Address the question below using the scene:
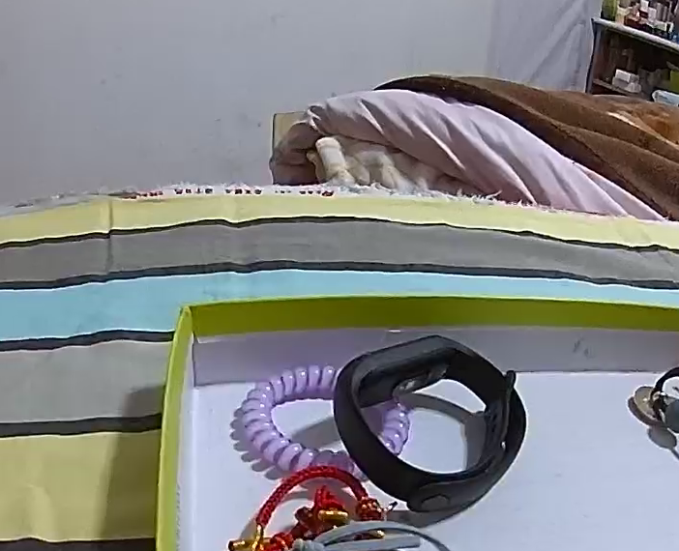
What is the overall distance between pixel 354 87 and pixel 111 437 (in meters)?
1.448

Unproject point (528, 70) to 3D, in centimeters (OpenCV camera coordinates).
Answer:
(66.7, -75.7, 195.9)

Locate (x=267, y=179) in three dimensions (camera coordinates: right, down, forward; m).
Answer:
(-0.170, -0.241, 1.453)

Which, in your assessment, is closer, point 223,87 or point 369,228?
point 369,228

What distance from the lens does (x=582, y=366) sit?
23.5 cm

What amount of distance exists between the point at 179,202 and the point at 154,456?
0.205 m

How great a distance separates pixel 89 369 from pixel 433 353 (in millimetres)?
127

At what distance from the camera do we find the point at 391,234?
1.078ft

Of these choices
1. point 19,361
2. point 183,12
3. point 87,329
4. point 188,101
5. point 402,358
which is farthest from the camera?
point 188,101

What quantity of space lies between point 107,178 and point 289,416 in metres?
1.124

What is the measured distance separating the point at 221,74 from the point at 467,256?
108.9 centimetres

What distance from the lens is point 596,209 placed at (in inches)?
20.42

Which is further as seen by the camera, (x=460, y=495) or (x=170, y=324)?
(x=170, y=324)

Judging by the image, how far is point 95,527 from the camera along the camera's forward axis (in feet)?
0.484

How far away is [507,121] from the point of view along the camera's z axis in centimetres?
61.2

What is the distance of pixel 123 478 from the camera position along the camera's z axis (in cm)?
16.5

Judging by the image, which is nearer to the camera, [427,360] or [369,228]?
[427,360]

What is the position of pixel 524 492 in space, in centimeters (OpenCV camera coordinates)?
(6.1, 6.6, 17.5)

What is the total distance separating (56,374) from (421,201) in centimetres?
24.7

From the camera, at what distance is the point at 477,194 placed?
1.939 ft

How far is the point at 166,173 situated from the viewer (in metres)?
1.276

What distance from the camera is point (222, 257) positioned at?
290mm

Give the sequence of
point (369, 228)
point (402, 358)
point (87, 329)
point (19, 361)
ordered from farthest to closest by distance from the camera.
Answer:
1. point (369, 228)
2. point (87, 329)
3. point (19, 361)
4. point (402, 358)
